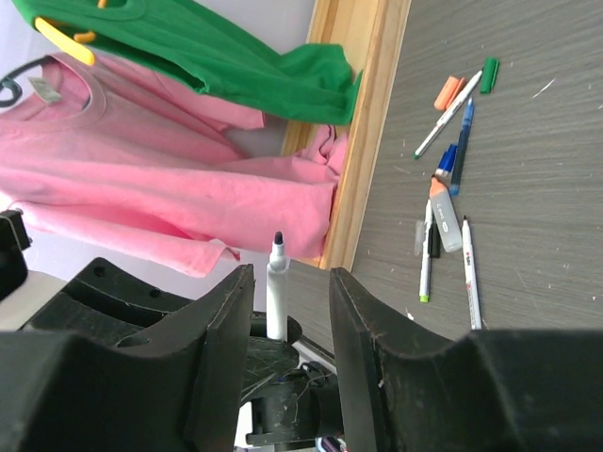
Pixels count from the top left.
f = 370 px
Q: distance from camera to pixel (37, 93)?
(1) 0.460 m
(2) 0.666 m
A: (1)
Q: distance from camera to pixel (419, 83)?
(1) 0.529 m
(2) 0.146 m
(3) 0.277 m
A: (1)
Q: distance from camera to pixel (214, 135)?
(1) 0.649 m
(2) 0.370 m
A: (1)
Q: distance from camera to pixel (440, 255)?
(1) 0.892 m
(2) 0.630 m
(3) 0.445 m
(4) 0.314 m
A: (3)
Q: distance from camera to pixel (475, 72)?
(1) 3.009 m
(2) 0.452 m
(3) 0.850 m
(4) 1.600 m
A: (2)
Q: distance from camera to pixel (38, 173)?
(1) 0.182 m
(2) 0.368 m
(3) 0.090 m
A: (2)
